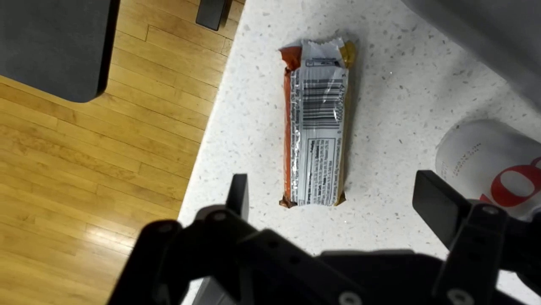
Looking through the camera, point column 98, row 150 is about 1250 millimetres away.
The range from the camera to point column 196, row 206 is 262 millimetres.
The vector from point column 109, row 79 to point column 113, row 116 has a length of 141 millimetres.
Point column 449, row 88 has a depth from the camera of 207 millimetres.
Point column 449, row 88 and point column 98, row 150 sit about 1330 millimetres from each other.
